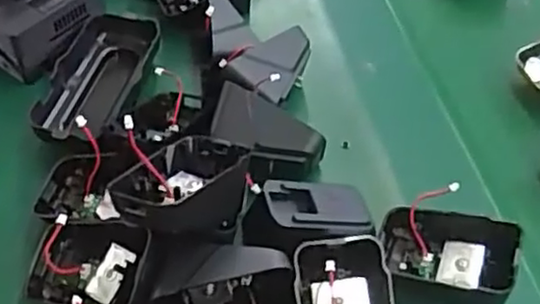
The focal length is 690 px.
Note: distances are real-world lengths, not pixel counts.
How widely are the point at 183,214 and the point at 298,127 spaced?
0.279ft

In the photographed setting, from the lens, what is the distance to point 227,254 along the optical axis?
0.332 meters

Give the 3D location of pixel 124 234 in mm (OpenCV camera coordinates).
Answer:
(-73, 41, 348)

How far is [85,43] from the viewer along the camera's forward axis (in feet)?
1.548

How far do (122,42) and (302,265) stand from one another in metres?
0.223

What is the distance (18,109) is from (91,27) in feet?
0.243

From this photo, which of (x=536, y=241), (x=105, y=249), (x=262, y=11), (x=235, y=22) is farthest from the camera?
(x=262, y=11)

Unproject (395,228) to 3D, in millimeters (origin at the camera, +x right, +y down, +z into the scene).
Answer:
(68, 41, 380)

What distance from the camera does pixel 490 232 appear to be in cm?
35.9

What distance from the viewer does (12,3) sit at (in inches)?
17.48

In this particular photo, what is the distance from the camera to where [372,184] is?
17.30 inches

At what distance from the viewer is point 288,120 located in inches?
15.46

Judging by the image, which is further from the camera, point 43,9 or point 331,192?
point 43,9

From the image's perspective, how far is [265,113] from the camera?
0.397m

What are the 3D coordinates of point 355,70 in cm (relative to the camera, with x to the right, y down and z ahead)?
(5.9, -5.6, 47.5)

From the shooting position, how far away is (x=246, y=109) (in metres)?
0.395

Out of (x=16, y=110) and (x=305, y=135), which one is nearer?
(x=305, y=135)

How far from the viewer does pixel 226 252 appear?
0.334 metres

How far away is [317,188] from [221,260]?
7.6 cm

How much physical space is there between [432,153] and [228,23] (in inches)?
6.10

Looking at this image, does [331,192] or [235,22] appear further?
[235,22]

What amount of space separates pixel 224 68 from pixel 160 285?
5.95 inches

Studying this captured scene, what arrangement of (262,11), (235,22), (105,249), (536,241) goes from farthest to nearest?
(262,11) > (235,22) > (536,241) > (105,249)
